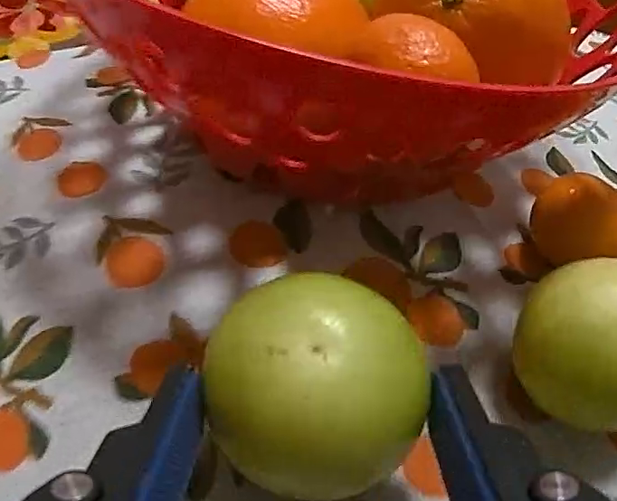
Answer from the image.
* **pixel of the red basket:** (325, 140)
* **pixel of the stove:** can't see any stove
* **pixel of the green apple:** (315, 384)
